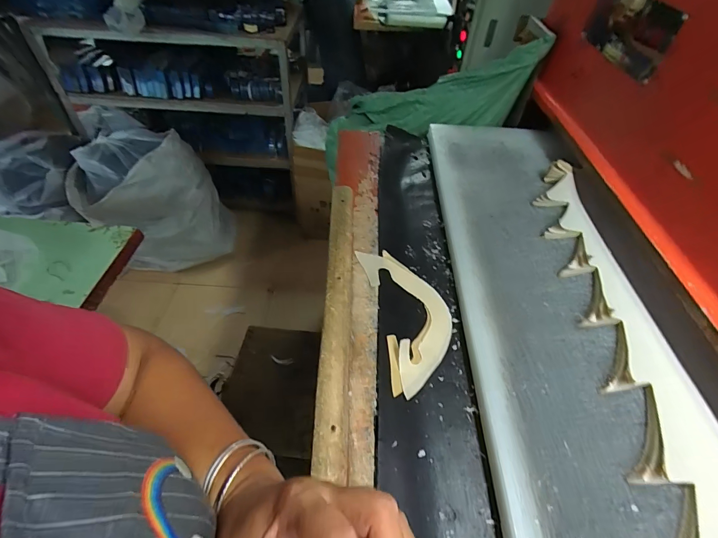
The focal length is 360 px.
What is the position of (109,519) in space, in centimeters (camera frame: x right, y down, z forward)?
(-11.7, 11.8, 16.8)

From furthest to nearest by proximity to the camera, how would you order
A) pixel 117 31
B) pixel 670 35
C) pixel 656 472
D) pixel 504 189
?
pixel 117 31, pixel 504 189, pixel 670 35, pixel 656 472

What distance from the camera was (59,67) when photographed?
1384mm

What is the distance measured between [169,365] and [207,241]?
1496 millimetres

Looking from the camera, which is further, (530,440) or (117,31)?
(117,31)

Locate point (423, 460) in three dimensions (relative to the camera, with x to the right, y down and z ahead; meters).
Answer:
(0.080, 0.238, 0.445)

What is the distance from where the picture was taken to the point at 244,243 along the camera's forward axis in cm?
190.8

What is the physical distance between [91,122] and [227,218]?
0.764 meters

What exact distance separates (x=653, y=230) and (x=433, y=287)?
1.171 feet

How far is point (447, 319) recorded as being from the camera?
23.24 inches

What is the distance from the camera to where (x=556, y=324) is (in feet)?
1.819

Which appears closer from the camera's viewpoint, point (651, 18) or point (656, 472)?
point (656, 472)

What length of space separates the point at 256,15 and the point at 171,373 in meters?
1.500

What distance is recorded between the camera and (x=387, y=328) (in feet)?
1.811

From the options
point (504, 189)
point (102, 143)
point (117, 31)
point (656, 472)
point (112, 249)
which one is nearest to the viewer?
point (656, 472)

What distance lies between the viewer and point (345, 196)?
707 mm

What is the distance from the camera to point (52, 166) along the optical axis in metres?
1.438

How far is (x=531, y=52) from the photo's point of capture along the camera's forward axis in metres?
0.875

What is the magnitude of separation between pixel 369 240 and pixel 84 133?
183.7 cm

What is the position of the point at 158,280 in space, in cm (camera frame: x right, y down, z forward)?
(-98.3, 5.5, 175.9)

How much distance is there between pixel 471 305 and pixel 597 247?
337 millimetres

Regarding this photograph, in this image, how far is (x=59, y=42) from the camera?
4.413 feet

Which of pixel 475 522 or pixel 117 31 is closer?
pixel 475 522
